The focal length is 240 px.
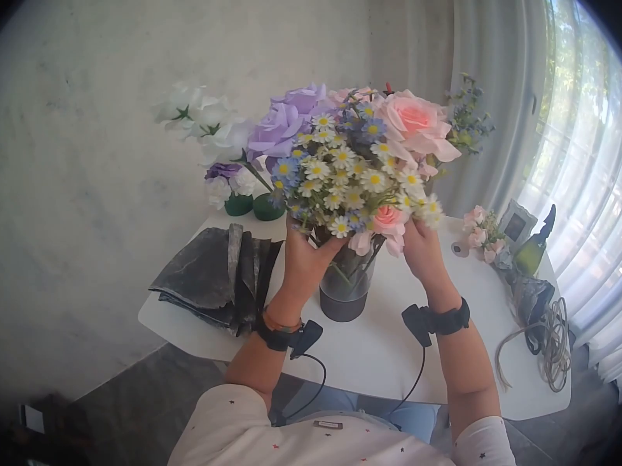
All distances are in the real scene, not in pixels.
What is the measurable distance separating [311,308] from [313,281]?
20.8cm

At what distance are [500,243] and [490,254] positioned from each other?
0.042 metres

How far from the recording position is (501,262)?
463mm

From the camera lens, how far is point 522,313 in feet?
1.225

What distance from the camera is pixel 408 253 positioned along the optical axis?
27.2 cm

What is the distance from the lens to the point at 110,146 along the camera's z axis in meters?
0.573

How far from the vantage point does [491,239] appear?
53.0 centimetres

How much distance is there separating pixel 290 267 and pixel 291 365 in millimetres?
228

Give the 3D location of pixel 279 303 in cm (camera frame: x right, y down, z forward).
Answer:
(-4.3, 9.7, 31.9)

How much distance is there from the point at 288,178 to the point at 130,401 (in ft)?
5.110

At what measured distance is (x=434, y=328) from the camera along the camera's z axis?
287 millimetres

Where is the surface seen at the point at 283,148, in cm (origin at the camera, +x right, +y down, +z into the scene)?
(-2.7, -8.5, 23.1)

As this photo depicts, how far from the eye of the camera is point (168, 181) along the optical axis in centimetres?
73.3

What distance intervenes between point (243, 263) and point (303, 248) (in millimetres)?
271

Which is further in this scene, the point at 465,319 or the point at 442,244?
the point at 442,244

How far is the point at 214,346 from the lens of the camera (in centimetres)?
42.1

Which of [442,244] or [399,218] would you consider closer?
[399,218]

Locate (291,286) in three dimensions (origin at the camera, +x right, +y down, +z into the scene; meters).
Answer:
(-0.026, 0.071, 0.312)

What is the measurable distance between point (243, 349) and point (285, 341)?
0.238 feet

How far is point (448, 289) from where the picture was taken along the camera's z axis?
10.42 inches
